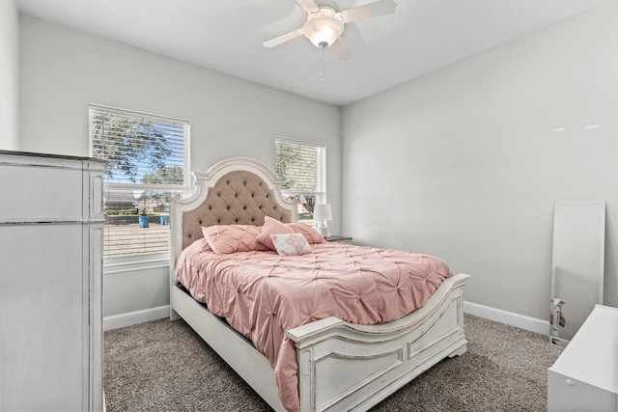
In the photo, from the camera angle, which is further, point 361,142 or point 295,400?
point 361,142

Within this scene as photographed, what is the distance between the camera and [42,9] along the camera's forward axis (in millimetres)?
2371

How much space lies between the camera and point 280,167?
159 inches

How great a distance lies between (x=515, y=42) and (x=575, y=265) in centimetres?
207

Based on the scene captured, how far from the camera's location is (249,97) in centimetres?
369

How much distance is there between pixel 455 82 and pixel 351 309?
9.41ft

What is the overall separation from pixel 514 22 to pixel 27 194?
11.4ft

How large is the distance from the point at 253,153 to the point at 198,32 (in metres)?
1.42

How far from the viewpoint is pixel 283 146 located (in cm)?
409

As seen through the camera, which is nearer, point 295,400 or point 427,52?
point 295,400

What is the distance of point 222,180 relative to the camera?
3.32 metres

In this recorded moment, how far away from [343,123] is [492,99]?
2128 mm

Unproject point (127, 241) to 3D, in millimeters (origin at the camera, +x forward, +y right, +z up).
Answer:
(2916, -1762, -348)

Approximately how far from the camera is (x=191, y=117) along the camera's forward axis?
3.25m

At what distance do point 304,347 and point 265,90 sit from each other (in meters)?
3.30

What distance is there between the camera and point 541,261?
2.70 meters

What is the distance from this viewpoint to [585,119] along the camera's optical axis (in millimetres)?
2441

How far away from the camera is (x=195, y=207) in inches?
123

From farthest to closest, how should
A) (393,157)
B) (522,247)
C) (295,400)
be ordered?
(393,157) → (522,247) → (295,400)

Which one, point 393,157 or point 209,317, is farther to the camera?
point 393,157

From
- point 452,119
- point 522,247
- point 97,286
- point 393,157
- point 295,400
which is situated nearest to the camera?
point 97,286

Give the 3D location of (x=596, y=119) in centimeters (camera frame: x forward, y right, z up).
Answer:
(239, 229, 69)

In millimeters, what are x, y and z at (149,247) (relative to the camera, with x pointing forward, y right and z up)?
(3047, -1625, -422)
